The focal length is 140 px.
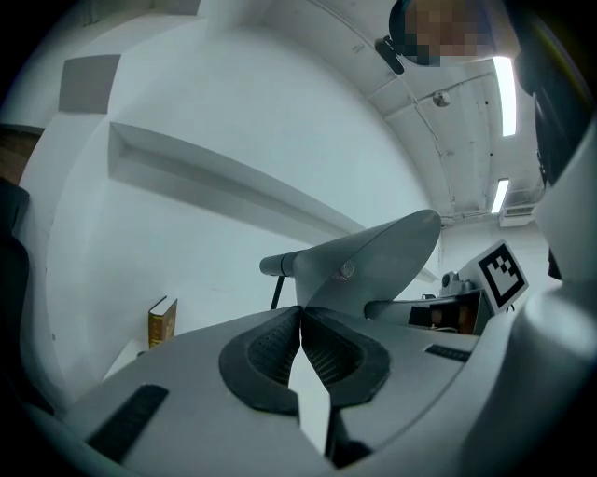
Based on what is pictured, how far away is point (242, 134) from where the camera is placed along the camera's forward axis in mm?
416

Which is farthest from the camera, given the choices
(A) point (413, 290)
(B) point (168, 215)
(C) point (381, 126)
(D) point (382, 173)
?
(A) point (413, 290)

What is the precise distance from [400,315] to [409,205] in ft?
5.531

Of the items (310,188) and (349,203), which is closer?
(310,188)

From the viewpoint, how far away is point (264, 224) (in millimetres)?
611

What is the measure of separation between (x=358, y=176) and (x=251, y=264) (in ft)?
2.493

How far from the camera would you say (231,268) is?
52.1cm

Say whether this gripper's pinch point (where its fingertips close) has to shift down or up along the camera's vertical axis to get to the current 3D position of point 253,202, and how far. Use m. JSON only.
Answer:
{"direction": "up", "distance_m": 0.208}

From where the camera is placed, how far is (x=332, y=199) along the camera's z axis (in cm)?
62.3

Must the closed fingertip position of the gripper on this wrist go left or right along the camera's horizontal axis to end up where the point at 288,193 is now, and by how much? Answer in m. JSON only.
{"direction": "left", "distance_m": 0.052}

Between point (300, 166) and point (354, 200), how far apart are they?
358 mm

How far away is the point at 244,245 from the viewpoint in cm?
55.7

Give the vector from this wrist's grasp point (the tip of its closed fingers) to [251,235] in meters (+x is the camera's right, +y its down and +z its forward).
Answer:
(-0.210, -0.064, 0.466)

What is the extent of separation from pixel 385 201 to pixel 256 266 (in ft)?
3.251

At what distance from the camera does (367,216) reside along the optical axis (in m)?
0.773

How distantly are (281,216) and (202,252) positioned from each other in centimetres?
37.1

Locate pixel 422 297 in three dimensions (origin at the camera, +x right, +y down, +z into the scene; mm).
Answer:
(2345, 1147, 2060)

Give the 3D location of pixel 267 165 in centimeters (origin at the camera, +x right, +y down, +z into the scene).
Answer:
(-11.4, -25.9, 46.2)

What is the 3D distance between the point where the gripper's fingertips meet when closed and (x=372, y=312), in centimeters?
10.1

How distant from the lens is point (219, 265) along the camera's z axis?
0.497m

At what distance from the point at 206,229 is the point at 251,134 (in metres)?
0.394

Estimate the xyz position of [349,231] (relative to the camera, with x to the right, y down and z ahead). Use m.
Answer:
(0.330, -0.042, 0.895)

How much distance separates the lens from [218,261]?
0.497 m

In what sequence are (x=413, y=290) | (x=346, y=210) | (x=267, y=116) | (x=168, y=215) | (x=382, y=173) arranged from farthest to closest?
(x=413, y=290) → (x=382, y=173) → (x=346, y=210) → (x=267, y=116) → (x=168, y=215)

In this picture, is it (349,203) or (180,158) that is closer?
(180,158)

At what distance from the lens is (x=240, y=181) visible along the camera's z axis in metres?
0.539

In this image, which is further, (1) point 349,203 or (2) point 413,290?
(2) point 413,290
